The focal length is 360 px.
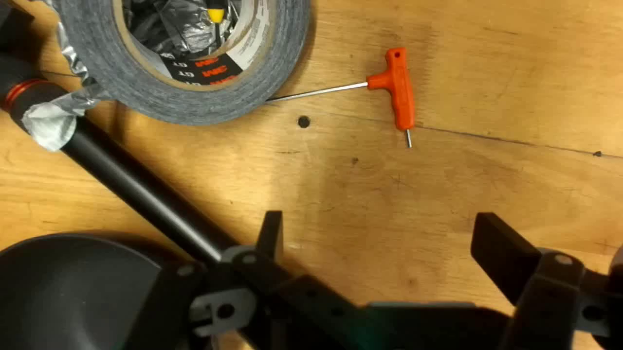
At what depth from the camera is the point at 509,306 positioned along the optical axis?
28.0cm

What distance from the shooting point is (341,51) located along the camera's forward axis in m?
0.27

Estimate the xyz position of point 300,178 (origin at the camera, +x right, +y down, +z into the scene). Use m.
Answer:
(-0.010, 0.002, 0.275)

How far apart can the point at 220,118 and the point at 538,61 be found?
23.3 cm

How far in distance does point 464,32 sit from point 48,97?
0.941 ft

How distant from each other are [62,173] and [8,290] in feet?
0.29

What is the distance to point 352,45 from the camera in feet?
0.87

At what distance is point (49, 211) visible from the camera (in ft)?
0.92

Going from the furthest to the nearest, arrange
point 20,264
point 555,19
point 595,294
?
point 555,19, point 20,264, point 595,294

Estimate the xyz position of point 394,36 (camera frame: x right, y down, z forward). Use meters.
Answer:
(0.060, -0.104, 0.265)

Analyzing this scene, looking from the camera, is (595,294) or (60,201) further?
(60,201)

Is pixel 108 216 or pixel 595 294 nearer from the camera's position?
pixel 595 294

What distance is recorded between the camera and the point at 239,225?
0.28 metres

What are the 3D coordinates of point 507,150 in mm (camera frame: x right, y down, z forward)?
(147, -20, 270)

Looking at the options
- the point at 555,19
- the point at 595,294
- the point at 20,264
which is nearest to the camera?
the point at 595,294

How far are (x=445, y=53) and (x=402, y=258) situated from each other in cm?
15.8

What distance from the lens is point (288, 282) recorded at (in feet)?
0.32

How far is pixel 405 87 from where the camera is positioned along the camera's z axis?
0.838 feet

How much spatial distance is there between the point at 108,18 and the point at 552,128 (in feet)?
0.97

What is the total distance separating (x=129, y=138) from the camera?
10.88 inches

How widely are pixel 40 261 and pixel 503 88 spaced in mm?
346

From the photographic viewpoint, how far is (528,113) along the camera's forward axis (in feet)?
0.88
